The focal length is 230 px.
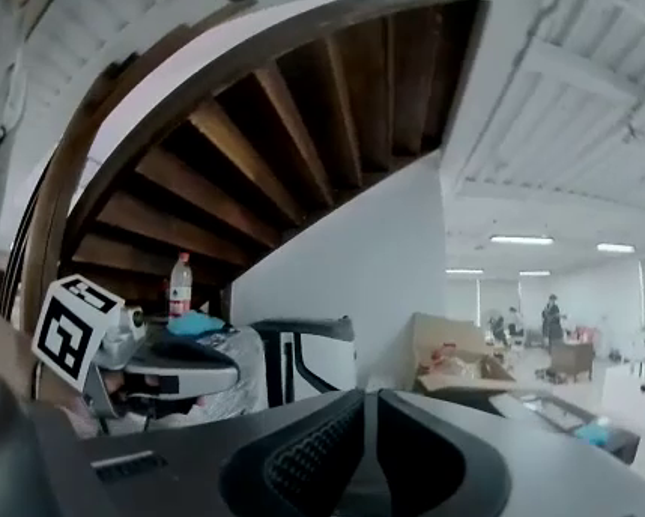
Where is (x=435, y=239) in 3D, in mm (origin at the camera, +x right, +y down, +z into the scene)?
(872, -163, 1640)

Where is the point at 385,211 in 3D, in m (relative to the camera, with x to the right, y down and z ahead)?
(0.483, -0.379, 1.730)

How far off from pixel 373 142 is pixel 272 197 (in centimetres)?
74.0

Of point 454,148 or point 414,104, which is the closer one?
point 414,104

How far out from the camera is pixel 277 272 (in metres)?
1.815

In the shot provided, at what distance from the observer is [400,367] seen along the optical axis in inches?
59.47

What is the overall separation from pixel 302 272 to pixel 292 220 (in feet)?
1.319

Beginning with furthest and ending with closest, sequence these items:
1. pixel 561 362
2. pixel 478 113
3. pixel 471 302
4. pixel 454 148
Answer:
1. pixel 471 302
2. pixel 561 362
3. pixel 454 148
4. pixel 478 113

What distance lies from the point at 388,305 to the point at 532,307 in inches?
193.68

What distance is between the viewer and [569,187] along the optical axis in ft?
5.732

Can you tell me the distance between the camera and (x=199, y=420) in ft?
1.387

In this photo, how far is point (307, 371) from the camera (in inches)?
43.41

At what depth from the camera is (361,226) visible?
1.742 metres

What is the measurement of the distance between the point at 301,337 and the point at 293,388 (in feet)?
0.892

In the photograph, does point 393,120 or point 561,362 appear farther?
point 561,362

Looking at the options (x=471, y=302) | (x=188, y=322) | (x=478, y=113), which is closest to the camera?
(x=188, y=322)

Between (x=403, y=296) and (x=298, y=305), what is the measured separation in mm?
807

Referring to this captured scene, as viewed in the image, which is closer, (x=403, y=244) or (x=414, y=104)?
(x=414, y=104)

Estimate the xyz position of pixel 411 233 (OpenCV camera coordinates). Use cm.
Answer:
(67.8, -20.4, 167.6)

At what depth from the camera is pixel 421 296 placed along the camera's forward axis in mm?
1587

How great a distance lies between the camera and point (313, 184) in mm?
1453

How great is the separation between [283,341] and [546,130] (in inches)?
100.27

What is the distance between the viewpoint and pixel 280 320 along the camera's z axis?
4.248 feet
